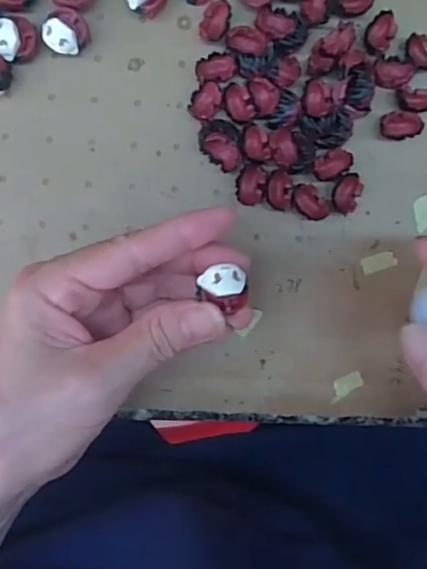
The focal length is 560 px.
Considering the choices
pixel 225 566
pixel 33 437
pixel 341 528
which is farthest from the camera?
pixel 341 528

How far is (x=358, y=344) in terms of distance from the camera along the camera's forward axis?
0.267m

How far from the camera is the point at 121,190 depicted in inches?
10.18

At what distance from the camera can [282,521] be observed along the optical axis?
0.380m

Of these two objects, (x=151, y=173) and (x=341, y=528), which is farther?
(x=341, y=528)

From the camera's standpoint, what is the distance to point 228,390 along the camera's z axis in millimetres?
268

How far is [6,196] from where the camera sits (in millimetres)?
257

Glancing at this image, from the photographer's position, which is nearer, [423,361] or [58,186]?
[423,361]

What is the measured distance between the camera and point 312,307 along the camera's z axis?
0.873ft

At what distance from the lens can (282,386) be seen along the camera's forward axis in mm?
269

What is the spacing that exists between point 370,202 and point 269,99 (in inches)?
2.74

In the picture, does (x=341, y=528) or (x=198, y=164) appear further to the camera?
(x=341, y=528)

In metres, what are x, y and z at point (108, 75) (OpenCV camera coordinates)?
(-0.050, -0.100, 0.257)

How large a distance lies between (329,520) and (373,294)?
8.39 inches

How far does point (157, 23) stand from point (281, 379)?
0.591 ft

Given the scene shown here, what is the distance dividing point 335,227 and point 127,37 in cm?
13.5

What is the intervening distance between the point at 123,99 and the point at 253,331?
12.7 cm

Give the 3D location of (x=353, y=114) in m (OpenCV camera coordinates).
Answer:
(0.065, -0.079, 0.254)

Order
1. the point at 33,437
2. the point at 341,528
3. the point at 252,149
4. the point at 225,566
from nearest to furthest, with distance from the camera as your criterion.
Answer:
the point at 33,437 → the point at 252,149 → the point at 225,566 → the point at 341,528

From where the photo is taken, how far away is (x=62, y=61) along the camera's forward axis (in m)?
0.255

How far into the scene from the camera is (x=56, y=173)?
25.8 cm

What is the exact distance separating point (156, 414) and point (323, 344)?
0.088 meters

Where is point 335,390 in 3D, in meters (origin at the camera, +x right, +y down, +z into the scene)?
(0.058, 0.050, 0.270)
